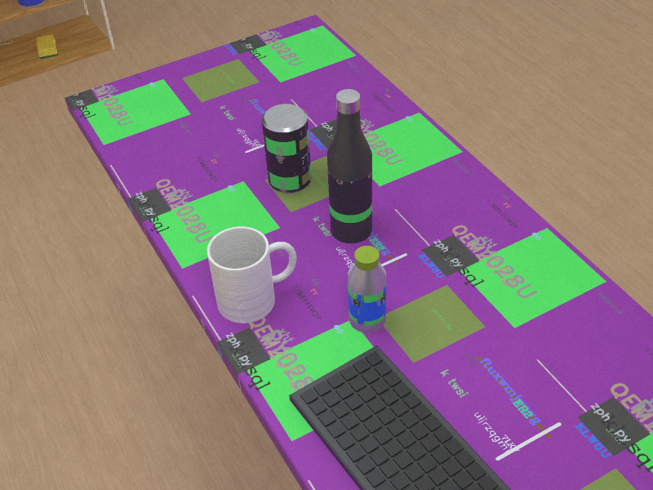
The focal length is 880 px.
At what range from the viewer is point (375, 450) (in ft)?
3.25

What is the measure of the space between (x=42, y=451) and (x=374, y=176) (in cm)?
101.0

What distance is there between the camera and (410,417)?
3.335ft

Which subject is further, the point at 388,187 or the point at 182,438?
the point at 182,438

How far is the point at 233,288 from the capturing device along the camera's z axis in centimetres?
110.2

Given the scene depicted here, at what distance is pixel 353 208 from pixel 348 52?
1.614ft

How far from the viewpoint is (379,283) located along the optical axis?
1.07m

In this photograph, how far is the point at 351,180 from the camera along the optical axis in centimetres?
116.2

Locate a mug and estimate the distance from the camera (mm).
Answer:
[248, 283], 1098 mm

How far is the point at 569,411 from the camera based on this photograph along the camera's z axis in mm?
1035

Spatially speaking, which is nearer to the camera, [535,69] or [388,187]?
[388,187]

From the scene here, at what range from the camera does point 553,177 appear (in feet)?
7.94

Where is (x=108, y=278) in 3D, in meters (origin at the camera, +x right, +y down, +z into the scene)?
(-0.549, 0.085, 2.214)

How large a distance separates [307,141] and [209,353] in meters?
0.89

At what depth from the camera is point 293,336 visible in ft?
3.71

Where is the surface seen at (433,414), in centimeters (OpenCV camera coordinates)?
(12.4, 19.7, 102.2)

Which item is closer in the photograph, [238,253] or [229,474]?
[238,253]

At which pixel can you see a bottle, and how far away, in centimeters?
(349, 173), 115.3 centimeters

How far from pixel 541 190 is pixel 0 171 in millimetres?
1528
